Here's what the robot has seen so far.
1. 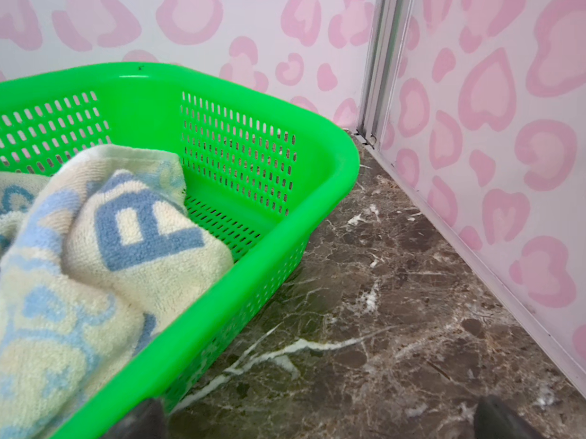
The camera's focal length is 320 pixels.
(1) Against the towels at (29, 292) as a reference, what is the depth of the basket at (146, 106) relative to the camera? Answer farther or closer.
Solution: farther
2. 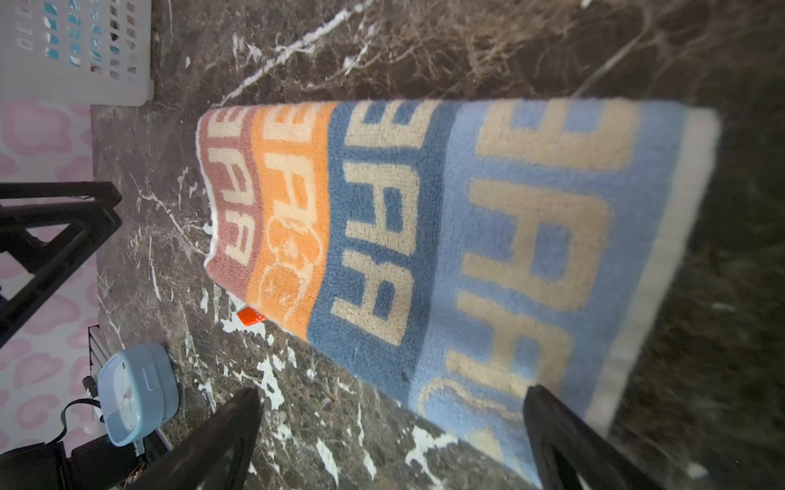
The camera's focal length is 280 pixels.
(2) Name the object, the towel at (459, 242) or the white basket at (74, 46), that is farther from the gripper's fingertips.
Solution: the white basket
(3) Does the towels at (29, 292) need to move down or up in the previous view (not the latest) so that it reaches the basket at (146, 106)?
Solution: up
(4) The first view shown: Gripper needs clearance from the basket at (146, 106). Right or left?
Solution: right
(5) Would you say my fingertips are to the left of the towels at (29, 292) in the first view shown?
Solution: no
